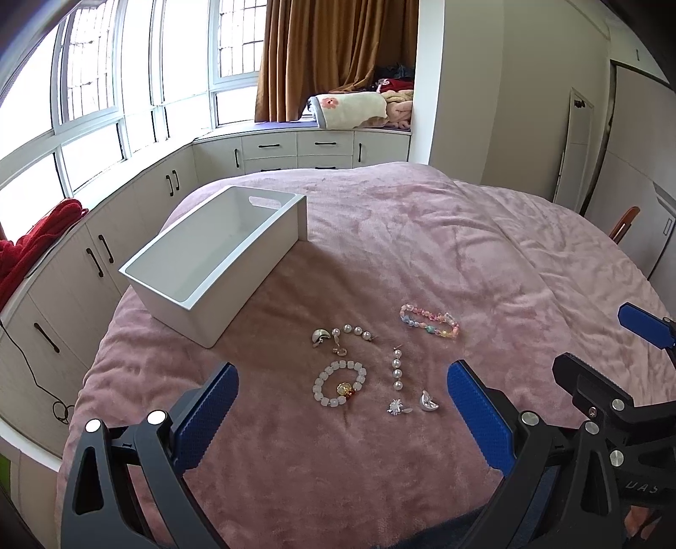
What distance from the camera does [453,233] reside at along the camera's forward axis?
0.485 m

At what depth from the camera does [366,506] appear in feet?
0.654

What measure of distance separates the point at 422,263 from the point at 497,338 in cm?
19.3

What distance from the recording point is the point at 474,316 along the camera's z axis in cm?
37.0

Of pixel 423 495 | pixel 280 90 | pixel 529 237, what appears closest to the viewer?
pixel 423 495

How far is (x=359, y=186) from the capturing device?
65.0 cm

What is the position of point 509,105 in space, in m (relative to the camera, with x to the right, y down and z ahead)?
(1.057, -1.162, 1.039)

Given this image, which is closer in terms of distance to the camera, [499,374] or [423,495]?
[423,495]

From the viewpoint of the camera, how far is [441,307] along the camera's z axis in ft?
1.271

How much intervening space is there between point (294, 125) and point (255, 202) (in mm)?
1314

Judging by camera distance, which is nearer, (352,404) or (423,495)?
(423,495)

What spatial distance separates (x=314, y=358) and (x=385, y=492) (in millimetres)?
190

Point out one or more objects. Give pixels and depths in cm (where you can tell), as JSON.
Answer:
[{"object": "pearl strand", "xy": [397, 367]}, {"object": "silver earring", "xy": [320, 336], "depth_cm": 34.8}]

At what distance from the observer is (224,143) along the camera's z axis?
1.347m

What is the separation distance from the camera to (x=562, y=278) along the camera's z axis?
43.1 centimetres

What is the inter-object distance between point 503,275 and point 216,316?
46.9cm

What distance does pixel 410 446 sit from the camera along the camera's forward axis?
248mm

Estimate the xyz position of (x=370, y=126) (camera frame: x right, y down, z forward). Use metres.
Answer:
(0.186, -1.030, 1.380)
